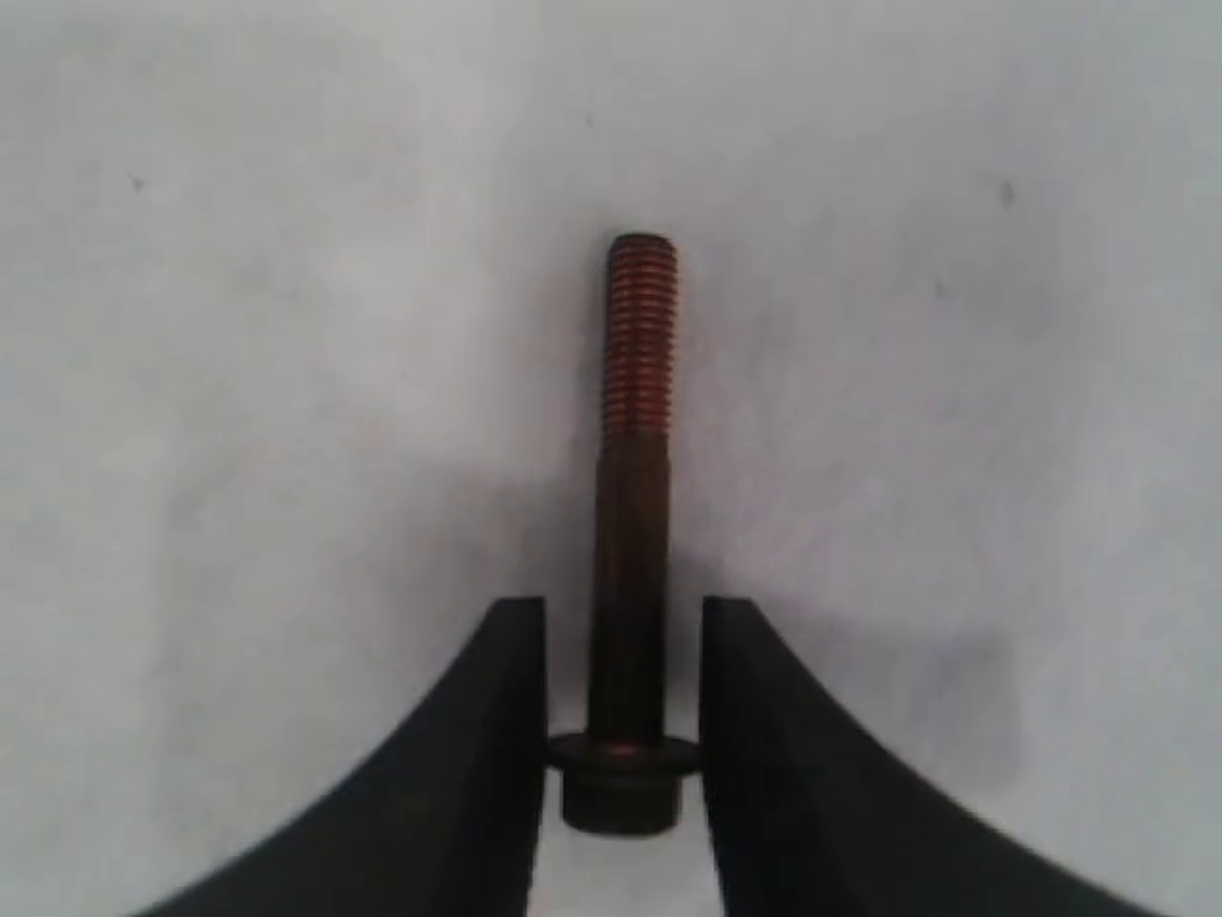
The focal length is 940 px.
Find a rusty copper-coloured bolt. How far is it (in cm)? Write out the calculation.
Position in the image: (621, 765)
Edges: (624, 235), (624, 833)
Apparent size = 833 - 235 = 598 px
Actual size: about 7.0 cm
Depth = focal length * actual size / apparent size = 940 * 7.0 / 598 = 11.0 cm
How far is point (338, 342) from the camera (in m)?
0.118
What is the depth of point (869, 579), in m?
0.123
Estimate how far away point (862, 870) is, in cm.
6.3
